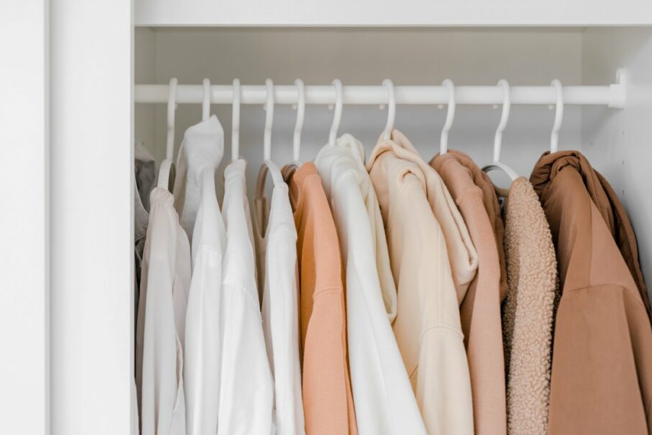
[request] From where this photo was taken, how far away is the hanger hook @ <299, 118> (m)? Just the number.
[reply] 1.57
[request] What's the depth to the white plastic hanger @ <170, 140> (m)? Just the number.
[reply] 1.57
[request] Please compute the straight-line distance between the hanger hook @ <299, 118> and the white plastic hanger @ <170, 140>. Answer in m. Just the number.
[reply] 0.17
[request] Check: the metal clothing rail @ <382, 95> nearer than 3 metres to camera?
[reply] yes
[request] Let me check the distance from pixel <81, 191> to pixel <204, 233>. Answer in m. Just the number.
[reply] 0.16
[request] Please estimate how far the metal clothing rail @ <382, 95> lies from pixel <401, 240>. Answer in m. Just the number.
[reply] 0.21
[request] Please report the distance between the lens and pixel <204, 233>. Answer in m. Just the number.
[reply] 1.45
